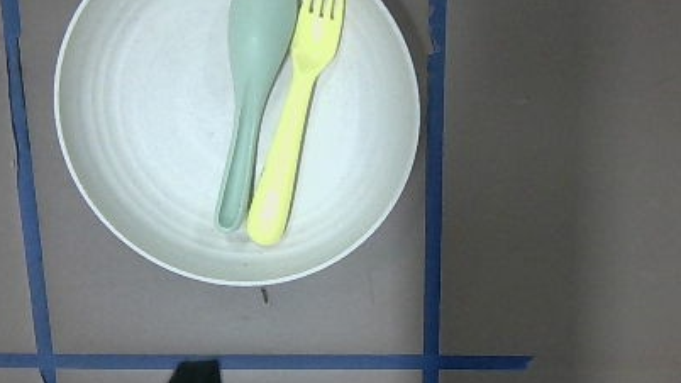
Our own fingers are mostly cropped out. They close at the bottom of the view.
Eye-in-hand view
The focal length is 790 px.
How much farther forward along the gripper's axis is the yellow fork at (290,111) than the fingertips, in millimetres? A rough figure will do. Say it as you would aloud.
Two hundred eighty-six millimetres.
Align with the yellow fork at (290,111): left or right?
Left.
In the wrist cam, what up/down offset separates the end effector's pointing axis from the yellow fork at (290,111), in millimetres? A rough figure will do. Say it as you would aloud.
Twenty millimetres up.
